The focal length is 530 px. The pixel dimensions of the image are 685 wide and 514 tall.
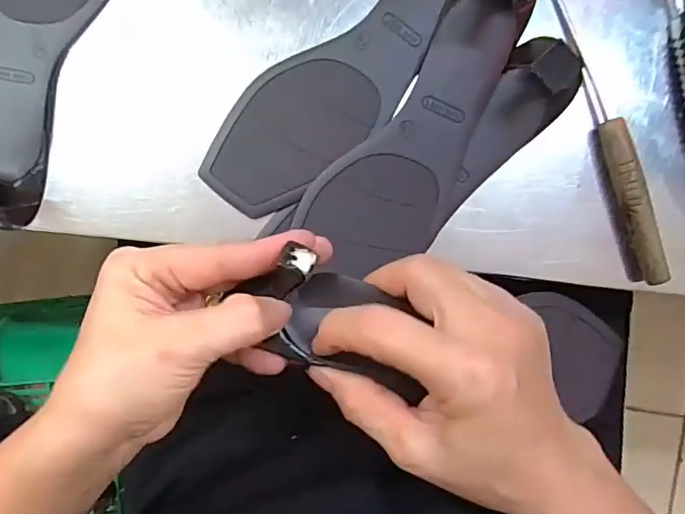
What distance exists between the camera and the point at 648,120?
1.159 ft

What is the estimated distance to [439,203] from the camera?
13.35 inches

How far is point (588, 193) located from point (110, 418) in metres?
0.302

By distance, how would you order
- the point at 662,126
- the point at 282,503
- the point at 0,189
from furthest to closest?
the point at 662,126, the point at 0,189, the point at 282,503

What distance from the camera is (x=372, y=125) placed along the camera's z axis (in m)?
0.336

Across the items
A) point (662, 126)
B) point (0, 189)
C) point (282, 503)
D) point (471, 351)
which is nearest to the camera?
point (471, 351)

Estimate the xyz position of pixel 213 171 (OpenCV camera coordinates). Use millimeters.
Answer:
(-84, -54, 340)

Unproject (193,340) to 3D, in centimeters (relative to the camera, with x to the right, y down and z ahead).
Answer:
(-6.3, 3.5, 21.4)

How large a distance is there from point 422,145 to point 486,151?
0.041m

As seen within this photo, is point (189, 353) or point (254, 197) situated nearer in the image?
point (189, 353)

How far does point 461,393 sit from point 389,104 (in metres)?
0.195

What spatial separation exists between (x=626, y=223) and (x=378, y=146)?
157 millimetres

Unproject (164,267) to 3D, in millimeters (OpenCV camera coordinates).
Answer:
(-80, 5, 230)

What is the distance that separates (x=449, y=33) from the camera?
13.03 inches

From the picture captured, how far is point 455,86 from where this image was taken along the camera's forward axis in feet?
1.100

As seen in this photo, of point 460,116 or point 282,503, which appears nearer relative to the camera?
point 282,503

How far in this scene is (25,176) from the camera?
330mm

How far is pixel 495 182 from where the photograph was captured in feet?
1.136

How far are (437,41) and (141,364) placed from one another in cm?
25.1

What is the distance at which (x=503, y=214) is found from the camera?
0.349 metres

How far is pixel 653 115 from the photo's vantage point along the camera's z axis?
35.2 cm

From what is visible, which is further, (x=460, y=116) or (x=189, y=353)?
(x=460, y=116)

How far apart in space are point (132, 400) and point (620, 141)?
12.14 inches
